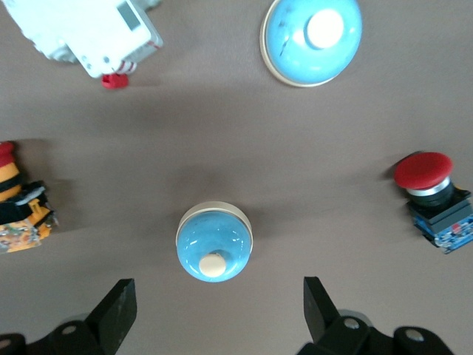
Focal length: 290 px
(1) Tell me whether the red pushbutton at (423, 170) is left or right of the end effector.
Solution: right
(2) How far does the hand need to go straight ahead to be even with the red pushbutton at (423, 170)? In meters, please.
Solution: 0.050
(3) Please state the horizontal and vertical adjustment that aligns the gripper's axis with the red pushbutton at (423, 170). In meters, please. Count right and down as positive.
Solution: (0.147, -0.060)
